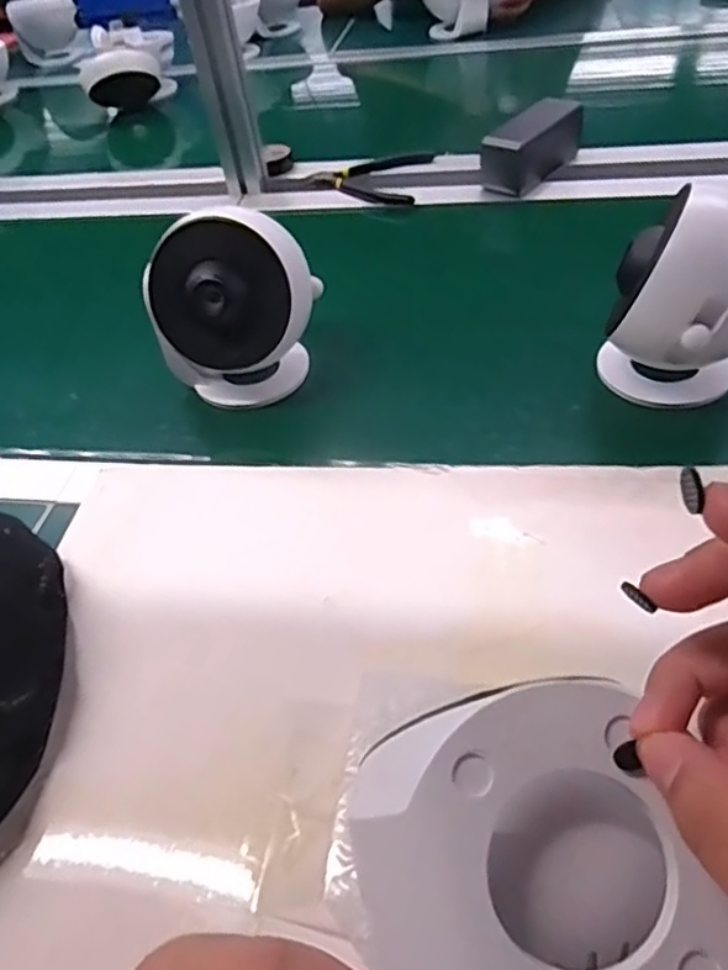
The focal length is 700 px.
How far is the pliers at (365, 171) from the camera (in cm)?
80.1
